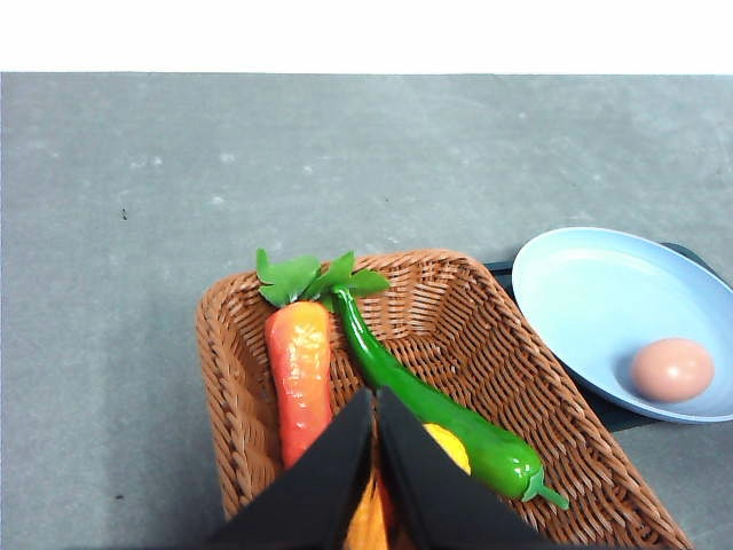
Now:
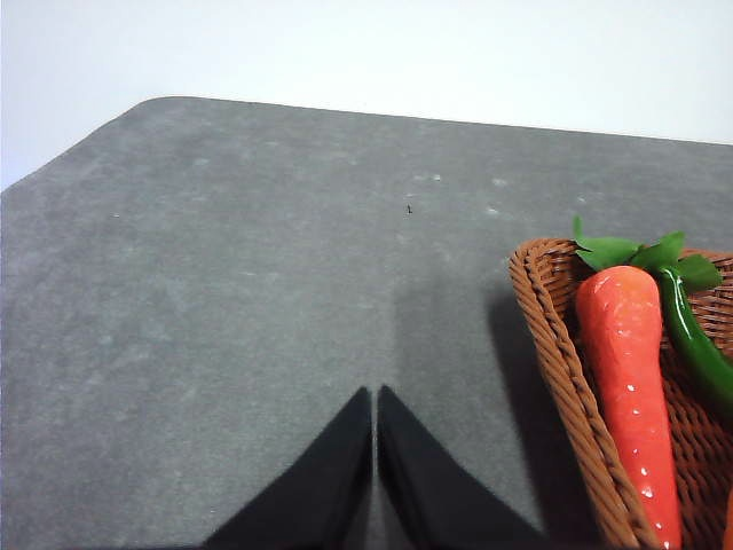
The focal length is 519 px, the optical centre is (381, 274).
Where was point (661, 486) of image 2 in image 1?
hidden
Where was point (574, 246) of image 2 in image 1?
[259, 282]
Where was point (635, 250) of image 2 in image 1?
[313, 275]
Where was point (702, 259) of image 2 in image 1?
[372, 268]
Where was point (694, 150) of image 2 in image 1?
[418, 85]
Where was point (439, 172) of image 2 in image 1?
[159, 153]
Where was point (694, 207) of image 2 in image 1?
[409, 161]
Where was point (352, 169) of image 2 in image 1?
[52, 165]
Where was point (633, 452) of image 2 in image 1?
hidden
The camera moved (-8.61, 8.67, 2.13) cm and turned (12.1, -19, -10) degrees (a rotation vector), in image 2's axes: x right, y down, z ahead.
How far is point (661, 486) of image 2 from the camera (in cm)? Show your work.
Same point in image 1: hidden, so can't triangulate
Depth ≈ 21.3 cm
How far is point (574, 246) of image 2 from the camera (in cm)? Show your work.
Same point in image 1: (259, 282)
Lens distortion: small
Corrected for the turn = (259, 282) rotated by (-12.1, 19, 10) degrees = (423, 386)
Disparity in x = 423 - 574 = -151 px
Pixels from centre = 423 - 381 = 42 px
Depth = (focal length × move right - pixels from centre × move ahead) / disparity = (519 × (-8.61) - 42 × 2.13) / (-151) = (-4468.59 - 89.46) / (-151) = -4558.05 / (-151) = 30.2 cm
